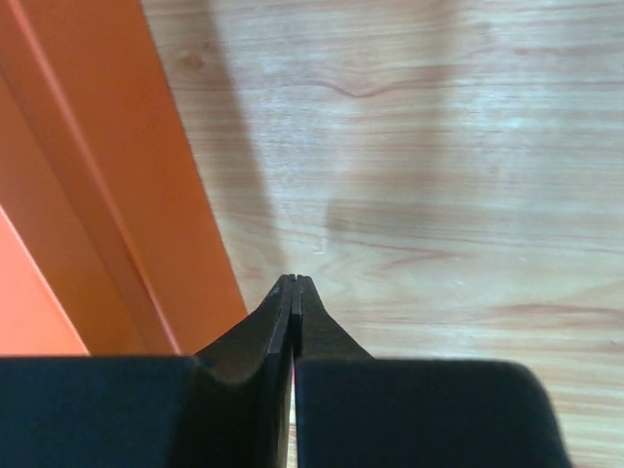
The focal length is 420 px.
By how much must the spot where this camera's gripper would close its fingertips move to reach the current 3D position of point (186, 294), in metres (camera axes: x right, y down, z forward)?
(-0.040, 0.004, 0.004)

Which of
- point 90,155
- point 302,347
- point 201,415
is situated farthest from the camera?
point 90,155

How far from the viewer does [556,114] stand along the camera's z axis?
0.422 feet

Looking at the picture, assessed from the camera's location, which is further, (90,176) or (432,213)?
(432,213)

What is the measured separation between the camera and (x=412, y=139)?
14.3cm

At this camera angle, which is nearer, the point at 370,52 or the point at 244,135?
the point at 370,52

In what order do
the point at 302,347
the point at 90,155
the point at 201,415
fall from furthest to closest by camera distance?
the point at 90,155, the point at 302,347, the point at 201,415

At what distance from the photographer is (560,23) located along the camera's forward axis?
117 mm

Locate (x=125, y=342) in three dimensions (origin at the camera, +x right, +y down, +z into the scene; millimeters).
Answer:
(-56, 33, 126)

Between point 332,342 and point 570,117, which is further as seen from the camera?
point 570,117

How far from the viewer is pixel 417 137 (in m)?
0.142

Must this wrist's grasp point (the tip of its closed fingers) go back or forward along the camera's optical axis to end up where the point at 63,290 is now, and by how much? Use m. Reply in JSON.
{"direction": "back", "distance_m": 0.042}

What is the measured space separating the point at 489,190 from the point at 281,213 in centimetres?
7.9

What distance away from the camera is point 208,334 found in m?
0.164

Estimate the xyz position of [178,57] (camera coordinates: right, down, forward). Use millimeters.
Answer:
(-47, -63, 148)

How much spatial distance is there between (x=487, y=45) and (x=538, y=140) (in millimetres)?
35

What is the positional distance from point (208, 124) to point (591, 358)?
0.178 meters

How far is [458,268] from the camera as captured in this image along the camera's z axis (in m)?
0.163

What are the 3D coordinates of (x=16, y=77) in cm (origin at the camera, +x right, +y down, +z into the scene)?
(-7.0, -3.7, 9.9)

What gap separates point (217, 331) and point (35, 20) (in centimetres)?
11.9

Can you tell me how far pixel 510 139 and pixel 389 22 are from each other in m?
0.054

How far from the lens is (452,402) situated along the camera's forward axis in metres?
0.031

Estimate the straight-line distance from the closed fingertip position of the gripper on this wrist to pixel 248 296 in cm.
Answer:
5.5

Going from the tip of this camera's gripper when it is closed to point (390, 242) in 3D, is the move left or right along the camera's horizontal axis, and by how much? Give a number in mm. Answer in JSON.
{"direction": "right", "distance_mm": 36}

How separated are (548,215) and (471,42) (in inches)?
2.55

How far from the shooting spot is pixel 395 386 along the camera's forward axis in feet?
0.106

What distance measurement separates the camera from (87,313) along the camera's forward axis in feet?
0.373
